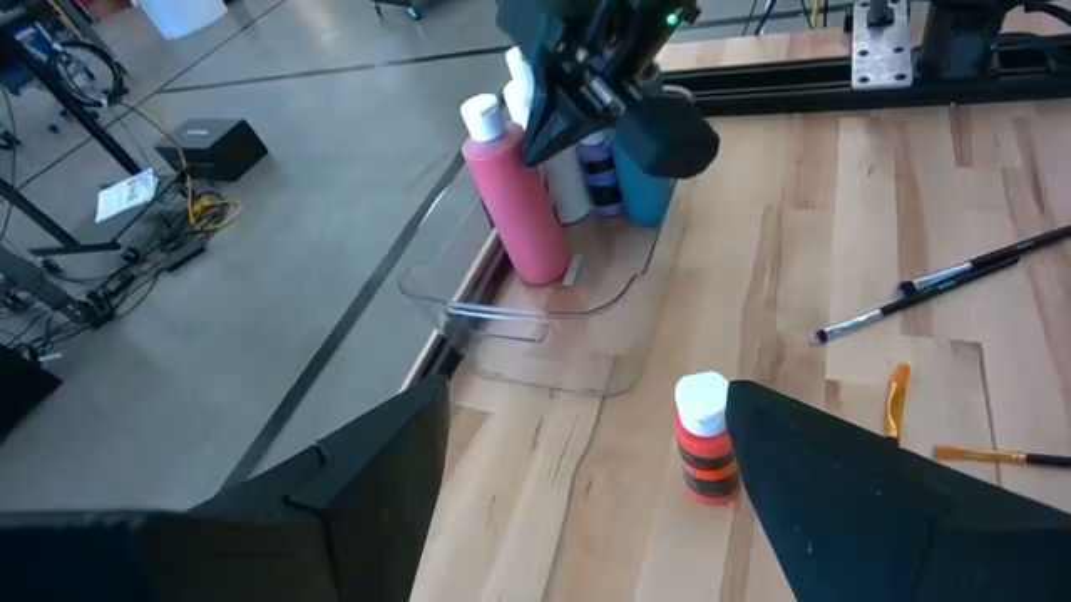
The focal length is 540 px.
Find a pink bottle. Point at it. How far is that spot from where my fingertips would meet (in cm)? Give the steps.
Where the fingertips would meet: pixel (590, 401), depth ~ 11.0 cm
Pink bottle: pixel (521, 204), depth ~ 42.0 cm
Forward = object depth - fingertip depth = 42.0 - 11.0 = 31.0 cm
Right of the fingertips ~ -2.5 cm
Down from the fingertips ~ -9.8 cm
Distance = sqrt(forward**2 + right**2 + down**2) = sqrt(31.0**2 + (-2.5)**2 + (-9.8)**2) = 32.6 cm
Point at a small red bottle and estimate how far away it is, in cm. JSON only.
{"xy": [703, 438], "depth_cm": 27.4}
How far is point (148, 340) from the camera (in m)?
2.14
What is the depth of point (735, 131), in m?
0.56
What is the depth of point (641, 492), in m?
0.34
